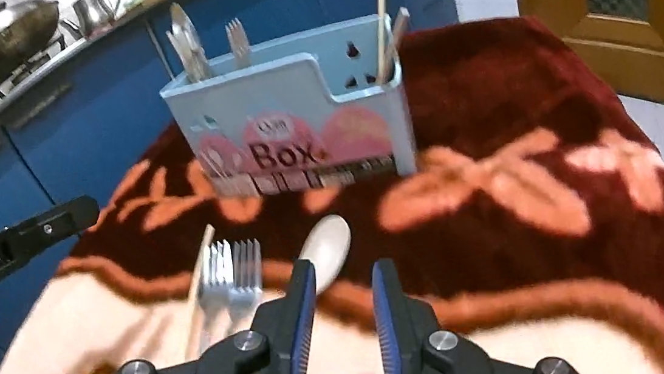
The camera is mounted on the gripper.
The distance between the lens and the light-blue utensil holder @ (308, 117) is 26.2 cm.
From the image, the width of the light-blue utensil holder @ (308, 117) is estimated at 12.9 cm.
